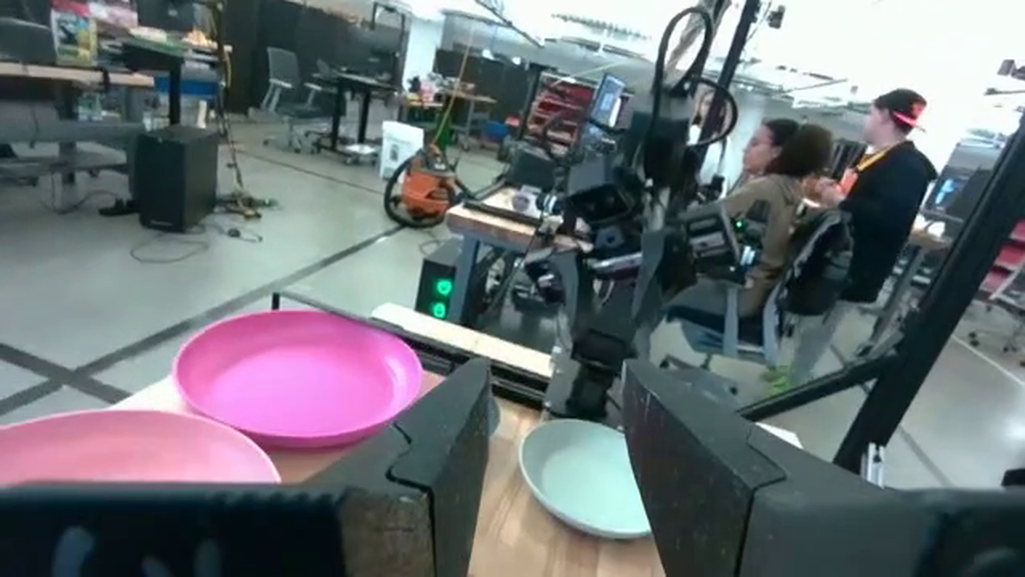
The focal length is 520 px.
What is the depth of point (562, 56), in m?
4.82
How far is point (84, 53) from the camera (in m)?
2.92
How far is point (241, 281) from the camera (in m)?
2.83
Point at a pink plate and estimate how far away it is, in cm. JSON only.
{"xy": [300, 375], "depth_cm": 45.6}
